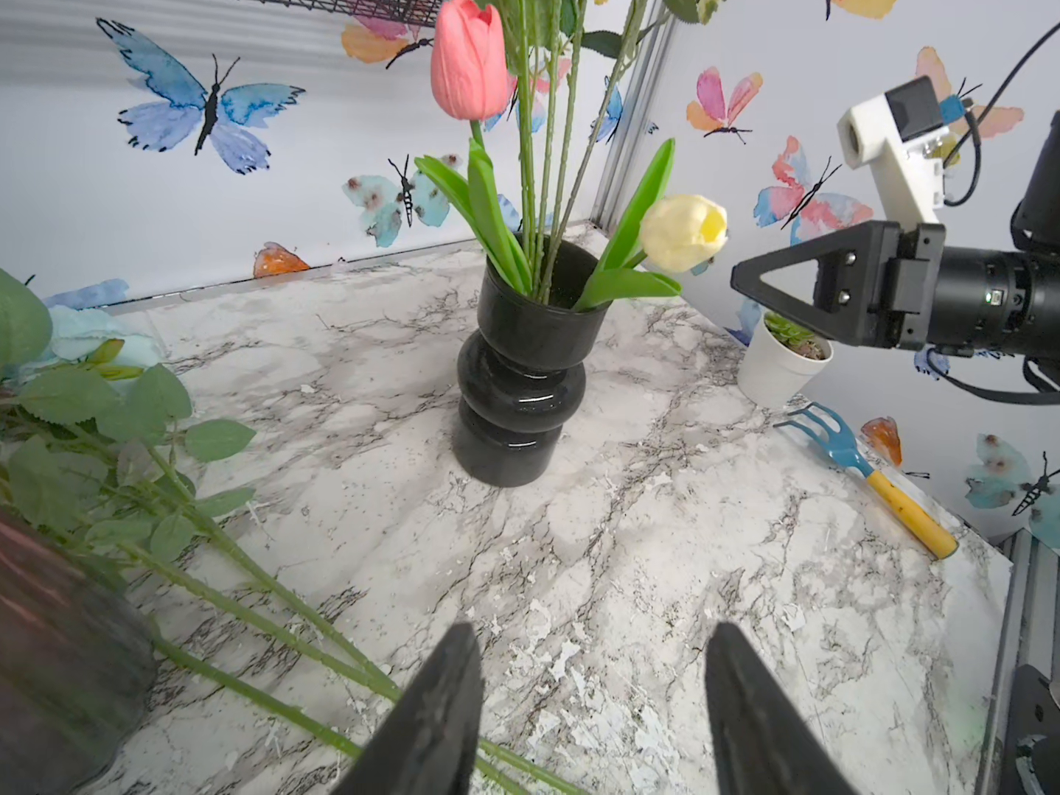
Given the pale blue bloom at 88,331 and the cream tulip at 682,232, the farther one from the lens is the pale blue bloom.
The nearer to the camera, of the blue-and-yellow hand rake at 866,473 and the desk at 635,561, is the desk.
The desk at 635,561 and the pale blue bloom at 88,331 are 43.2 cm apart.
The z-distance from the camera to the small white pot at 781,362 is 57.7 cm.
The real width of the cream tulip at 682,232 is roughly 4.0 cm.
